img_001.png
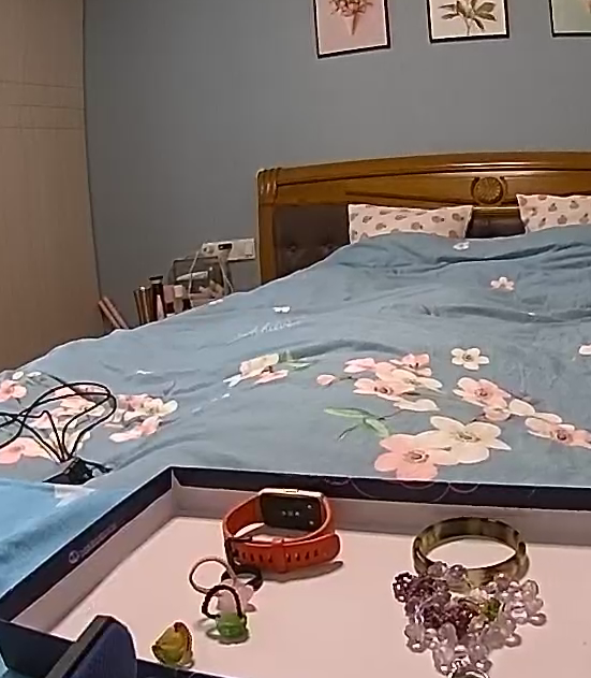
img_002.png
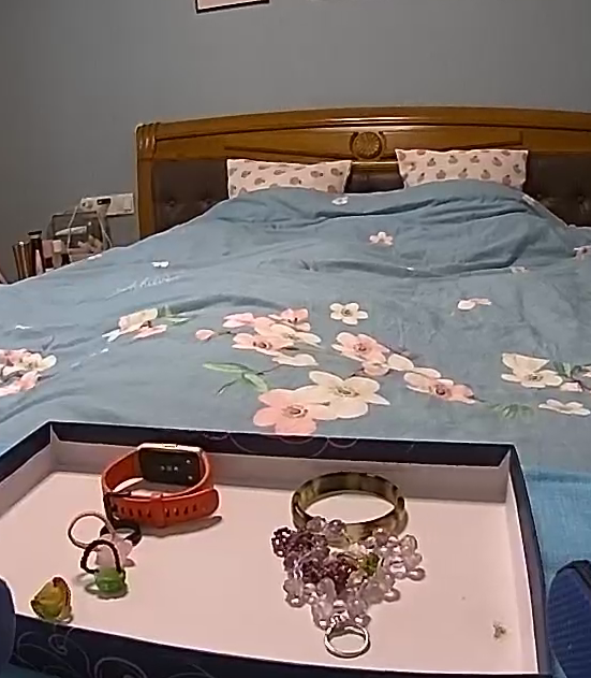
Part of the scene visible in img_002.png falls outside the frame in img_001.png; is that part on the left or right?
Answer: right
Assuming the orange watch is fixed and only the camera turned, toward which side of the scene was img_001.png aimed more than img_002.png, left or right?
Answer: left
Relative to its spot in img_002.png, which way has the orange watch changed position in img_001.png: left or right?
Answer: right
